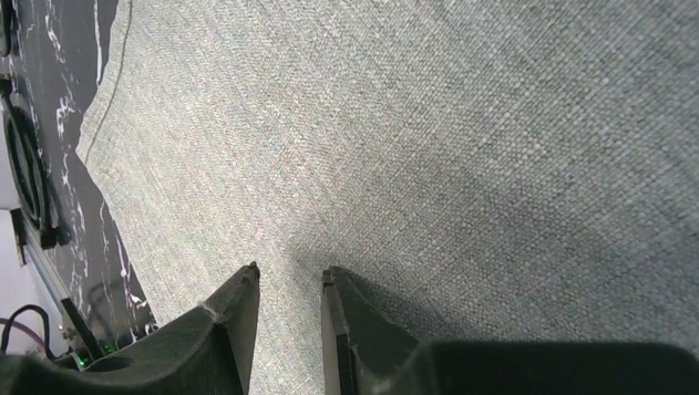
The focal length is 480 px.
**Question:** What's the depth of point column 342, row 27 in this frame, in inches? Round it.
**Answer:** 5

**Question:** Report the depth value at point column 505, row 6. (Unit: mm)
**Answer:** 96

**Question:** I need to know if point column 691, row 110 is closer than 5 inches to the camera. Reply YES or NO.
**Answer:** YES

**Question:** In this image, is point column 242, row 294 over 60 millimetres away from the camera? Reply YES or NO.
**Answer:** YES

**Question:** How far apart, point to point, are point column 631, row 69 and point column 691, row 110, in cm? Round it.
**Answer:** 1

